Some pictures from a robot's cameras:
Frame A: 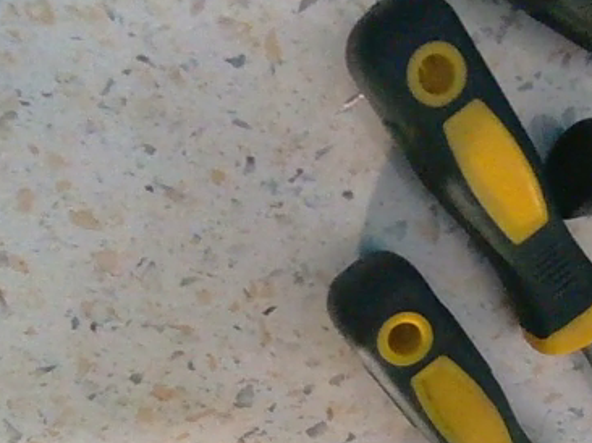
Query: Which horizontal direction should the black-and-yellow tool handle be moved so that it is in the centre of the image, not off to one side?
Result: left
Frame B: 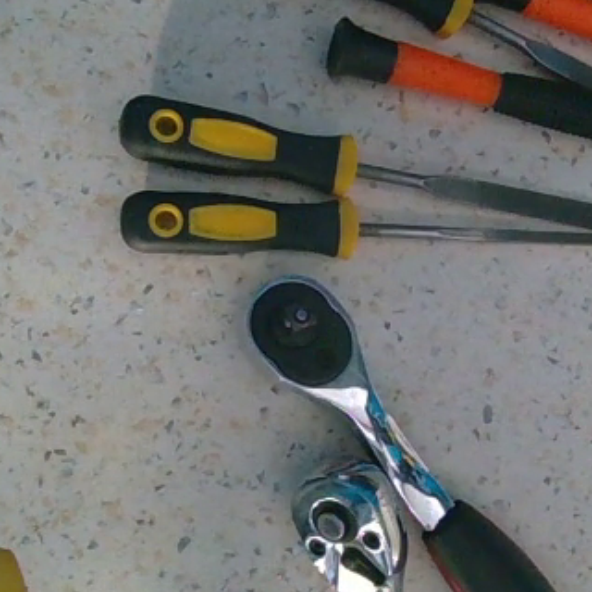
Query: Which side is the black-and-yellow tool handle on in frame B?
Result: left
